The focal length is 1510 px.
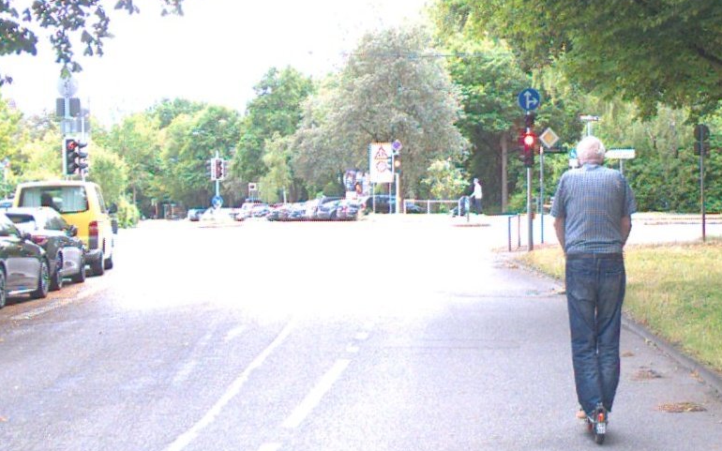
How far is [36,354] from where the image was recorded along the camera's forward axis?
15597 millimetres

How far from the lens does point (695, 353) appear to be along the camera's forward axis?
14.4 m

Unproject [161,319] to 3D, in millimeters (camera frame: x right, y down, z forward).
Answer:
(-2602, 1173, 20384)

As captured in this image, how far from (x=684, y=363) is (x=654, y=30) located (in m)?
7.21

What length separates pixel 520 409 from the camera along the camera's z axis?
11.2 meters

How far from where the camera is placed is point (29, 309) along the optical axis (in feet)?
74.5

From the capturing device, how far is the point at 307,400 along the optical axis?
1167cm

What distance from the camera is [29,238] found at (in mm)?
24655

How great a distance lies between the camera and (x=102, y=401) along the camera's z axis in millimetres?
11874

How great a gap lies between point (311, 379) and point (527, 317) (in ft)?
23.6

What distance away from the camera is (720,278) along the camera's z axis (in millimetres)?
21624

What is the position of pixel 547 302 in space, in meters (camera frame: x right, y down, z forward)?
(2.85, 1.13, 23.11)

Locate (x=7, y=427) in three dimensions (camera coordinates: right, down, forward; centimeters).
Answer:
(-237, 130, 1056)

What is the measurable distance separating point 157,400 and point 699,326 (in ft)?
21.3

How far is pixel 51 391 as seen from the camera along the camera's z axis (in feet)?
40.7

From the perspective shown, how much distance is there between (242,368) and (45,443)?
438 cm
